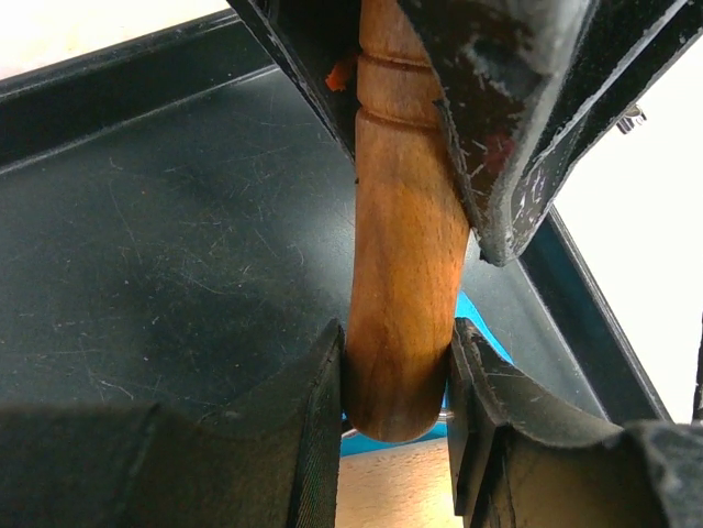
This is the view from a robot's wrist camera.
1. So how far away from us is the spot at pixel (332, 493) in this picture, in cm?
11.4
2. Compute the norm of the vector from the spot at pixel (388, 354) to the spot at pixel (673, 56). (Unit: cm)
8.4
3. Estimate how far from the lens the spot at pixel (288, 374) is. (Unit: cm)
10.0
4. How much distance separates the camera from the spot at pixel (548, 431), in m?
0.066
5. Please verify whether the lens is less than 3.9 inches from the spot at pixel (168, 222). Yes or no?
no
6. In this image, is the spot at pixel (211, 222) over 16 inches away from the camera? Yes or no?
no
